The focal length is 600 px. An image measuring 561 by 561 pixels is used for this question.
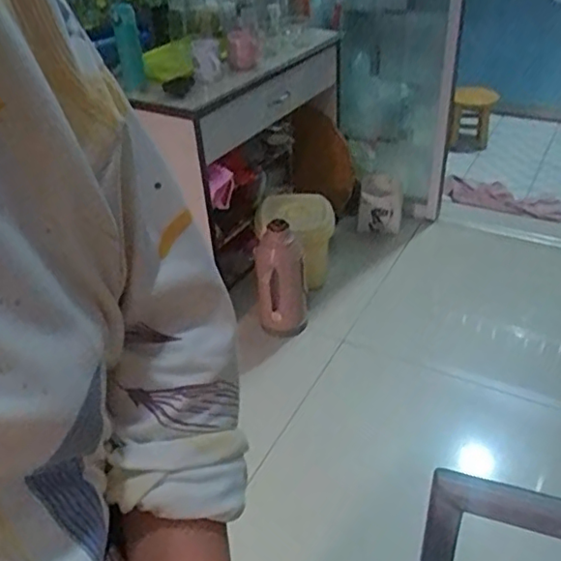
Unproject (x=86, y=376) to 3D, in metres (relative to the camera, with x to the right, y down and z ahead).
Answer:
(-0.090, 0.045, 0.277)

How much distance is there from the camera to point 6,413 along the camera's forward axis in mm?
242

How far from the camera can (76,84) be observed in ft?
0.808

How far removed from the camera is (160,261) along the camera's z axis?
1.039ft

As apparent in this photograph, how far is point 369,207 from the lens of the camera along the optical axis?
210.5 cm

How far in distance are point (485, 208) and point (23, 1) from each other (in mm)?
2342

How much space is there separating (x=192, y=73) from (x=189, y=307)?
1343 millimetres

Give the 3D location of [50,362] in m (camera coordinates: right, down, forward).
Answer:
(-0.100, 0.036, 0.259)

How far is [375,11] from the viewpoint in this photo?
183.3 cm

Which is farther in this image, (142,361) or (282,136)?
(282,136)

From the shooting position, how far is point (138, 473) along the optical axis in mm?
328

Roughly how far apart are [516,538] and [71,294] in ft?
1.300

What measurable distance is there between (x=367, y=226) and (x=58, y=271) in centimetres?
187.7

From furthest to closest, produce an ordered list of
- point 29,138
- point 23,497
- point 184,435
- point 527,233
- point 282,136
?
1. point 527,233
2. point 282,136
3. point 184,435
4. point 23,497
5. point 29,138

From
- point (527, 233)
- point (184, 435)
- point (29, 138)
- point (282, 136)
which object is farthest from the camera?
point (527, 233)

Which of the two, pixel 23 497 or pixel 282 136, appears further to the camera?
pixel 282 136

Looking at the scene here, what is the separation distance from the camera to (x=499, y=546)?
48.6 cm

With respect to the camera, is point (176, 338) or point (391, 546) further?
point (391, 546)

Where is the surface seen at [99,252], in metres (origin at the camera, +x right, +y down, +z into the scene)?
(-0.086, -0.013, 0.282)

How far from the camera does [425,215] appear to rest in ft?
7.340

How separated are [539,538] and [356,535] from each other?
178.1cm

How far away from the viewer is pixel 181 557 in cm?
34.0

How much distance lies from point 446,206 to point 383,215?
48.1cm
